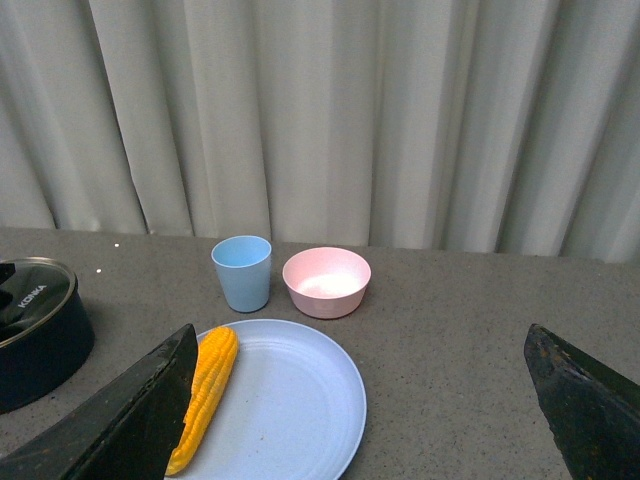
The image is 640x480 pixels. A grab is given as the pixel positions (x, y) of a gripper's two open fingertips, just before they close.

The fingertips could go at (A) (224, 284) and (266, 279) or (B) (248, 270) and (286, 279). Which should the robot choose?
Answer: B

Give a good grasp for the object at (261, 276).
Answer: [[209, 286], [280, 277]]

